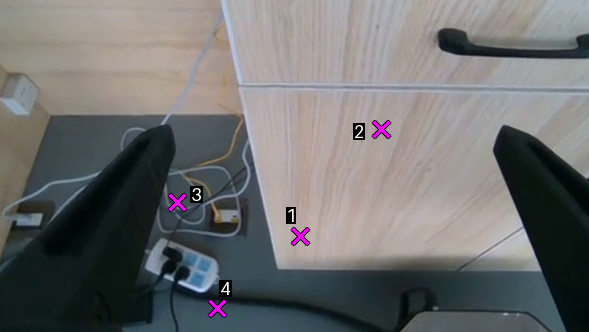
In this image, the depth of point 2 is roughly 17.3 inches.
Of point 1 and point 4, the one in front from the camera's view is point 1.
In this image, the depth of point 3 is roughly 42.7 inches.
